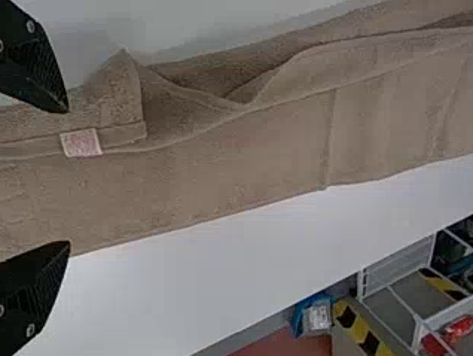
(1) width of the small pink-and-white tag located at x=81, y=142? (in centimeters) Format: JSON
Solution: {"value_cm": 3.2}
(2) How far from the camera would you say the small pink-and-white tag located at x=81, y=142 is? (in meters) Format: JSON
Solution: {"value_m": 0.307}
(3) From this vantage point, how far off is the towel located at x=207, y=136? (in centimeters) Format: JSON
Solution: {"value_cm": 34.4}
